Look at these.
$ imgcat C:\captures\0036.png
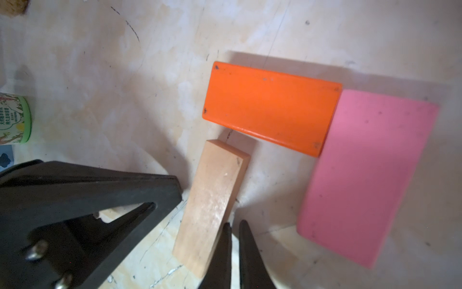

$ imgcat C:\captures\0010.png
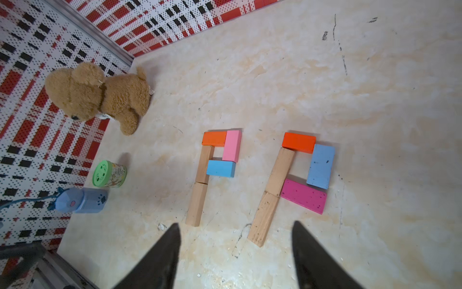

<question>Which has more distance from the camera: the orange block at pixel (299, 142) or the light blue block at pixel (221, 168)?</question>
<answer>The light blue block</answer>
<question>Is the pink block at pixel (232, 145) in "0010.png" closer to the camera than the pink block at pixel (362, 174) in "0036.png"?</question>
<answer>No</answer>
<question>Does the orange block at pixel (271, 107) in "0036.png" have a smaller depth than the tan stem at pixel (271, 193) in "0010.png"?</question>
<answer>Yes</answer>
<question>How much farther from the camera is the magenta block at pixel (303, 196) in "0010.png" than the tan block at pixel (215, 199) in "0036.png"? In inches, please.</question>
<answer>6.0 inches</answer>
